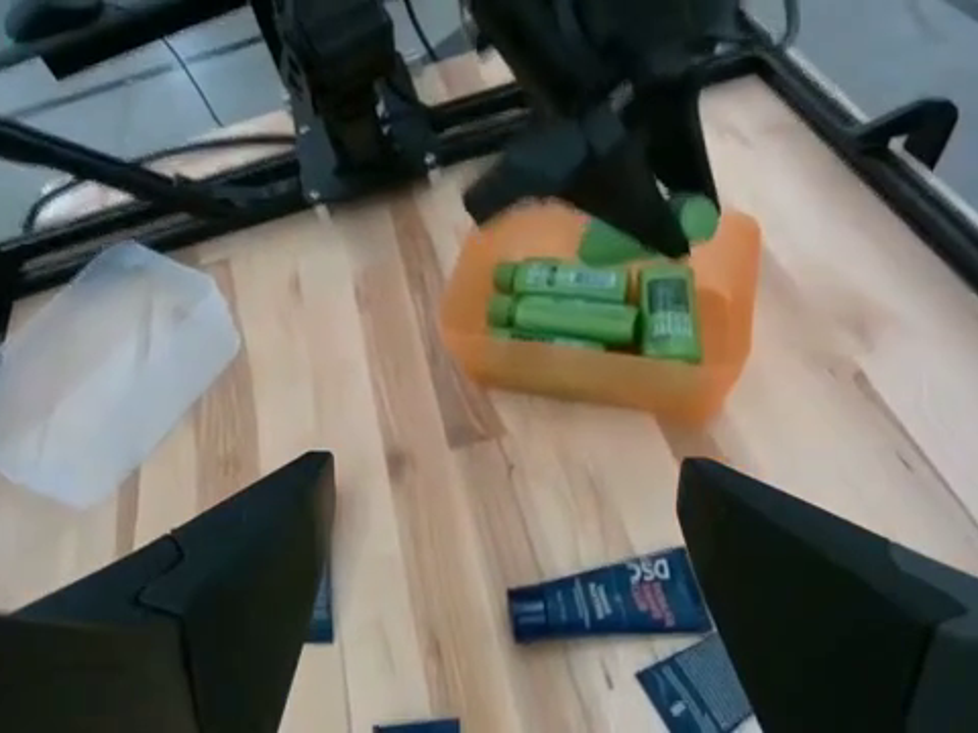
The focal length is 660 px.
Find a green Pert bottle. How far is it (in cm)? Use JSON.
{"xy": [669, 298], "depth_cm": 43.7}
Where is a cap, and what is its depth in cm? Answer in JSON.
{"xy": [500, 304], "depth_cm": 46.7}
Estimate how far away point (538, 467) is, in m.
0.419
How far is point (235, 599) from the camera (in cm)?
6.9
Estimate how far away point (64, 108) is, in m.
2.643
